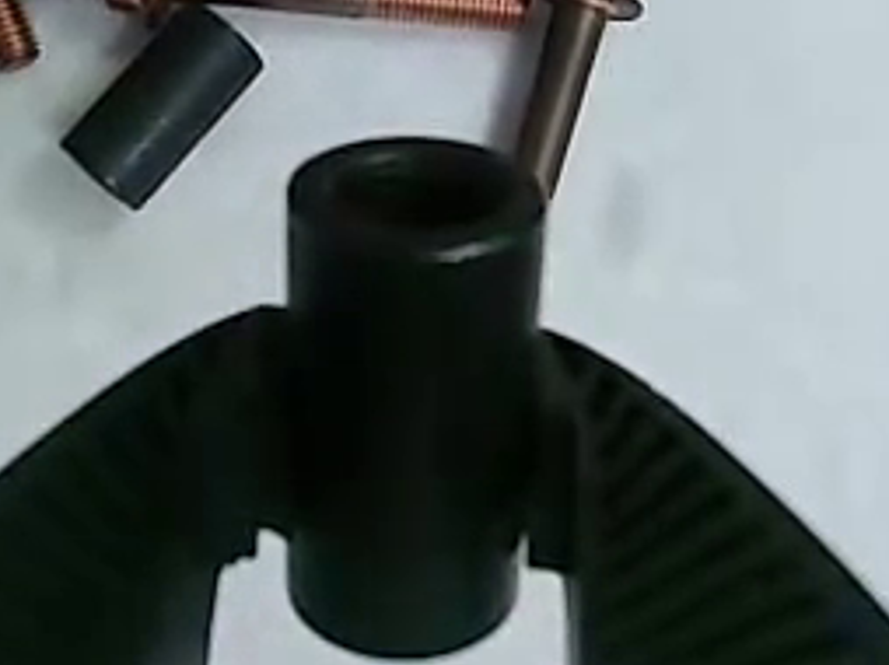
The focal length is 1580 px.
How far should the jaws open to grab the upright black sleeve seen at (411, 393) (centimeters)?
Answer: About 2.1 cm
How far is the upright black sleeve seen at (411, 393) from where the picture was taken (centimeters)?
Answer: About 11.8 cm
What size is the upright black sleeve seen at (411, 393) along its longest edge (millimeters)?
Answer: About 42 mm
